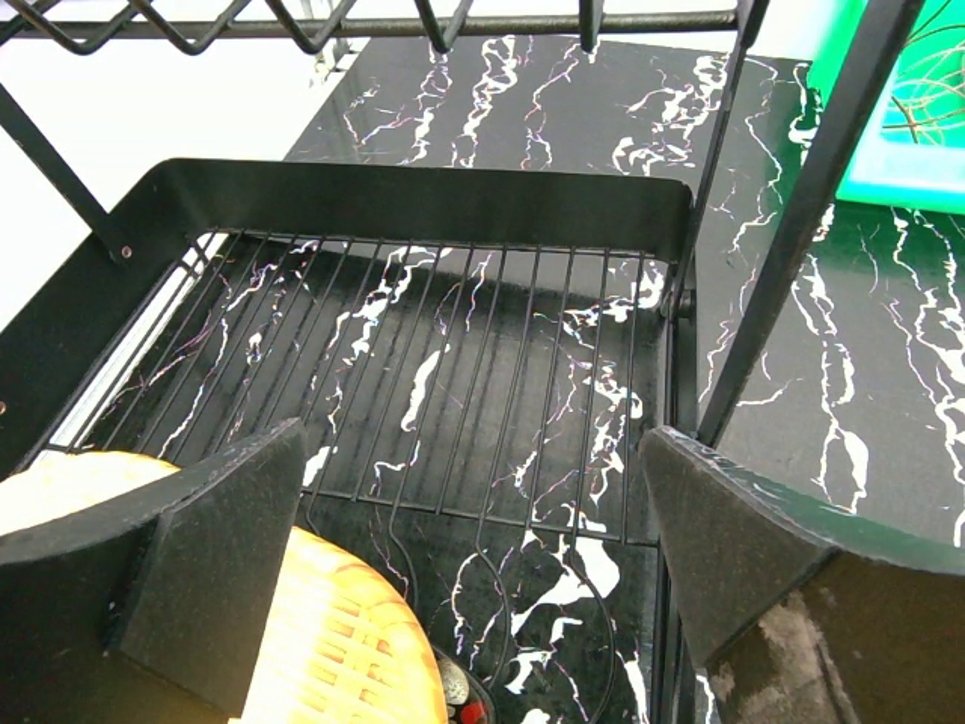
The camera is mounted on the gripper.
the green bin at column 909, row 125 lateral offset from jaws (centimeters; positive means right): 27.8
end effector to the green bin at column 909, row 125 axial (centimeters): 28.6
